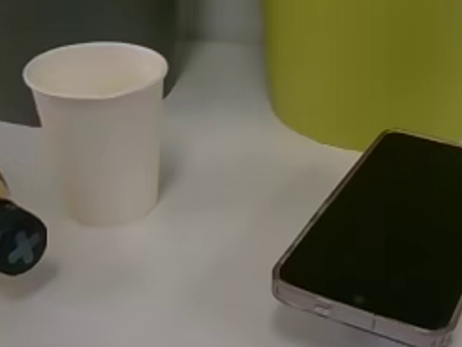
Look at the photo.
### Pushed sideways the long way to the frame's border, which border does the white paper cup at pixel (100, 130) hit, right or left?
right

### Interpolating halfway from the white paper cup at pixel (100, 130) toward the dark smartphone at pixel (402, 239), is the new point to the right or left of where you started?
right

